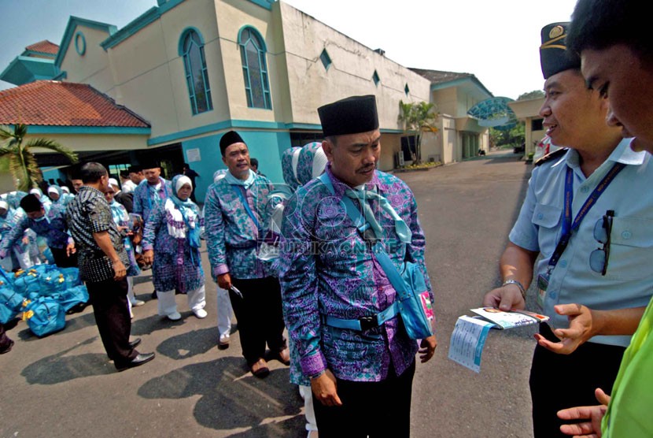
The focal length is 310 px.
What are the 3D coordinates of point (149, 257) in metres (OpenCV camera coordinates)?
(-2.07, 0.45, 3.65)

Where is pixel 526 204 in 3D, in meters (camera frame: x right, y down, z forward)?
(1.05, -0.08, 1.64)

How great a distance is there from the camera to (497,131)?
62.8 m

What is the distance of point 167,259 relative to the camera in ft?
12.7

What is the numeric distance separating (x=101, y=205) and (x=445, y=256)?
4933 mm

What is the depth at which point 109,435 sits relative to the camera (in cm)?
240

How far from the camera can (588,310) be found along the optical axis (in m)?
1.07

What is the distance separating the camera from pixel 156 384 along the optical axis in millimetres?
2941

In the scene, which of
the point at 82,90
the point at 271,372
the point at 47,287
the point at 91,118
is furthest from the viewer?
the point at 82,90

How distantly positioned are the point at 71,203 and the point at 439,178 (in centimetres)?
1731

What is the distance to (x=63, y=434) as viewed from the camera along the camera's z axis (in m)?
2.46

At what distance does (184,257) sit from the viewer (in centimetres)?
391

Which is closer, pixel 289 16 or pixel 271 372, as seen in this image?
pixel 271 372

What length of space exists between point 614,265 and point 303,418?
2.21 metres

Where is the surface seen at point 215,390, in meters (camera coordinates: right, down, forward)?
(-0.99, 1.53, 2.79)

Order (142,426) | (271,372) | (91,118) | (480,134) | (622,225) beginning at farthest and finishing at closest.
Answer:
(480,134)
(91,118)
(271,372)
(142,426)
(622,225)

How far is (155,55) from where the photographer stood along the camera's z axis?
13.2m

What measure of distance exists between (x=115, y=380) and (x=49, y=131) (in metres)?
12.4

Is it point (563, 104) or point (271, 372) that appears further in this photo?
point (271, 372)

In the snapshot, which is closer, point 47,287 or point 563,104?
point 563,104

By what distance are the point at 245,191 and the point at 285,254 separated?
5.24 ft

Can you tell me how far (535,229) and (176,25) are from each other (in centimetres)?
1483

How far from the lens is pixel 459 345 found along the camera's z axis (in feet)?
3.83
